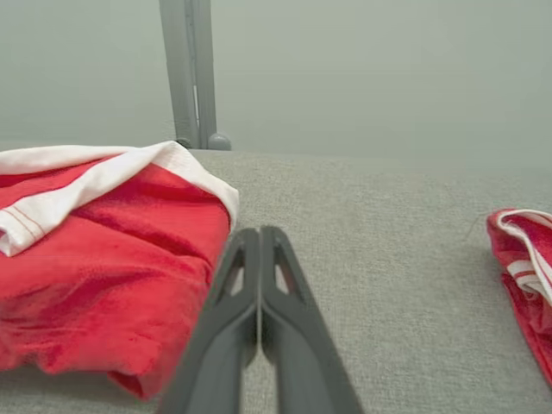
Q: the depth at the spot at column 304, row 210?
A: 300 millimetres
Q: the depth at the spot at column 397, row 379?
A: 198 millimetres
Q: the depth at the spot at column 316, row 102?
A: 612 millimetres
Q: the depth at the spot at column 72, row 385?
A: 187 millimetres
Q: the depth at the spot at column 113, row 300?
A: 166 millimetres
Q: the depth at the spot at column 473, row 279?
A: 256 millimetres
